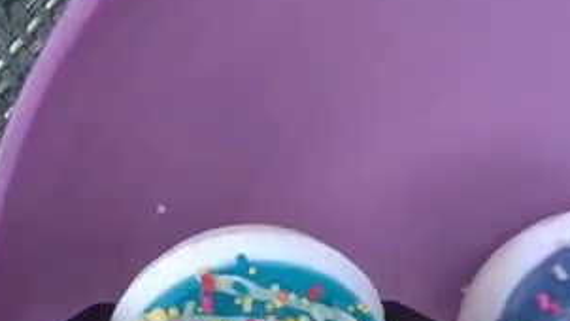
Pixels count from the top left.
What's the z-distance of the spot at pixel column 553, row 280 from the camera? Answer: 4.2 inches
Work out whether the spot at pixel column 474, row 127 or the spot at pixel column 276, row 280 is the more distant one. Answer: The spot at pixel column 474, row 127
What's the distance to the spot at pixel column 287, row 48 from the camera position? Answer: 4.0 inches
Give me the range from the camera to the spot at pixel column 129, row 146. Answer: 3.9 inches
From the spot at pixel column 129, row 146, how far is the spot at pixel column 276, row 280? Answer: 1.3 inches
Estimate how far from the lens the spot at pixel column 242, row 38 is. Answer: 3.9 inches
